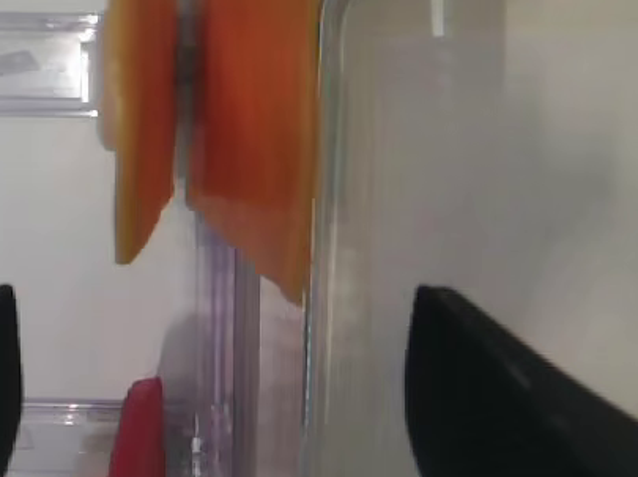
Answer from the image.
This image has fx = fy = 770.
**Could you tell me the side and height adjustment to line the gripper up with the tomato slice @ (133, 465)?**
left 21 mm and down 96 mm

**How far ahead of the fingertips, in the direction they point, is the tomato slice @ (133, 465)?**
approximately 69 mm

